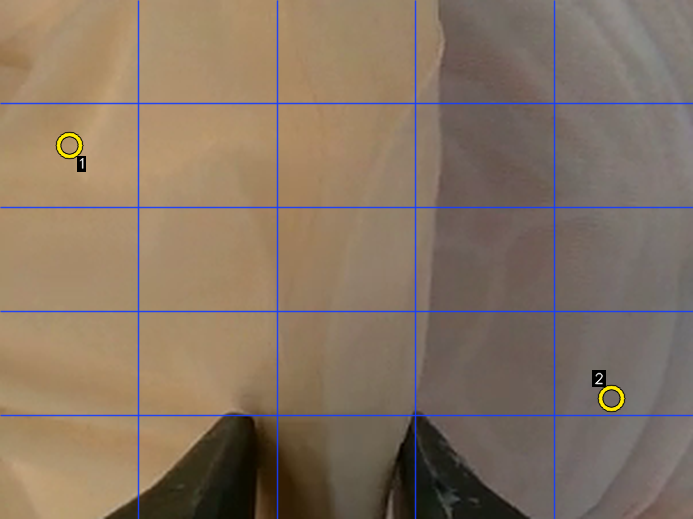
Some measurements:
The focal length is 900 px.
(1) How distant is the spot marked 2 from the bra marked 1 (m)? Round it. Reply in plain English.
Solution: The spot marked 2 lies at a distance from the bra marked 1 of about 0.12 m.
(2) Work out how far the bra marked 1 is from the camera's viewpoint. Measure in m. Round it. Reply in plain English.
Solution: The bra marked 1 appears at a camera distance of 0.17 m.
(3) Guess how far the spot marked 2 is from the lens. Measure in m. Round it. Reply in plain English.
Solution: From the lens, the spot marked 2 is about 0.19 m away.
